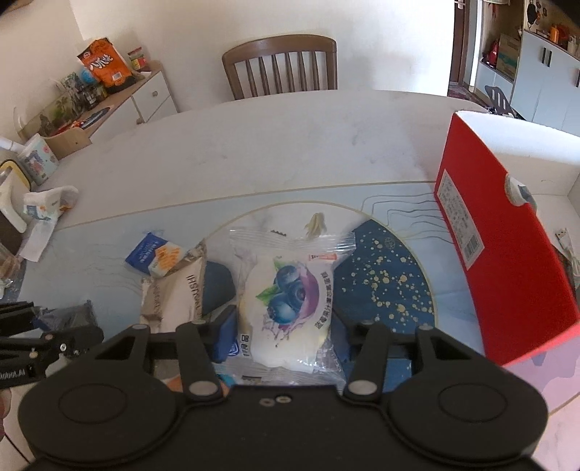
I want to know how far the blueberry bun bag at (286, 304) is from the camera. No need to be exact. Spell it out.
Answer:
One hundred thirty-two millimetres.
Point (56, 268) or point (401, 69): which one is farther away from the camera?
Answer:
Point (401, 69).
So how far away from us is point (348, 53) in this picture? No need to be exact. Spell it out.
Answer:
Nine hundred one millimetres.
Any idea how far the blueberry bun bag at (286, 304) is from point (230, 84)? No need to be exact. Spell it out.
Answer:
One thousand one hundred twenty-three millimetres.
Is it point (318, 142) or point (334, 38) that's closer to the camera?
Answer:
Point (318, 142).
